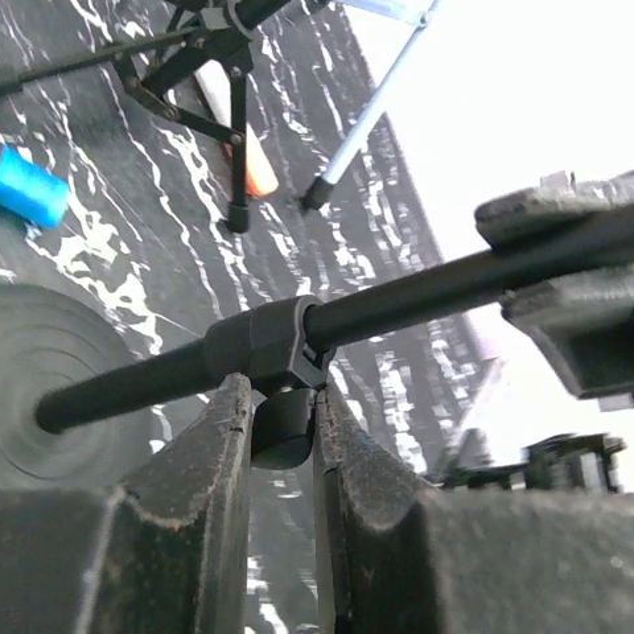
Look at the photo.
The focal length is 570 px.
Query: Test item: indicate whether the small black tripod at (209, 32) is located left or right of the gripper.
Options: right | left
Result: left
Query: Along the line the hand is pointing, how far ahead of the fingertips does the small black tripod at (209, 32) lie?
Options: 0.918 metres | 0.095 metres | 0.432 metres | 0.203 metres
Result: 0.203 metres
